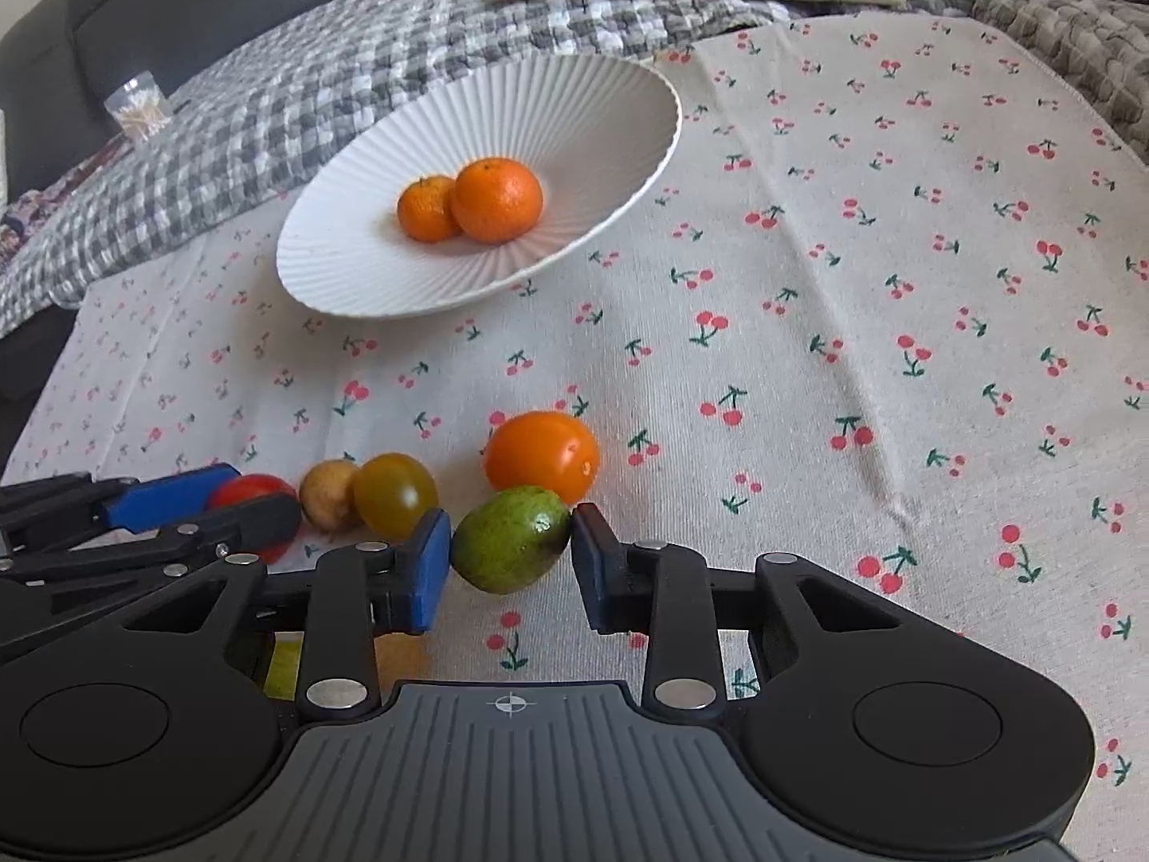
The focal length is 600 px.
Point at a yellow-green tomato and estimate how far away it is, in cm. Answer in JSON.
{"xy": [394, 489], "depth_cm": 19.4}
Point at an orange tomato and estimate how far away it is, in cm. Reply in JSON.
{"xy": [549, 450], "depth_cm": 17.9}
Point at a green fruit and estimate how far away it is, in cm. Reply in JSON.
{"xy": [509, 540], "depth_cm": 12.9}
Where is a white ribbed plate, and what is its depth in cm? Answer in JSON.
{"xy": [593, 126], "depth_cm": 28.8}
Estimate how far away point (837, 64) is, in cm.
27.3
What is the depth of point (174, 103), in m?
0.72
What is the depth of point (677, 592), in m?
0.08
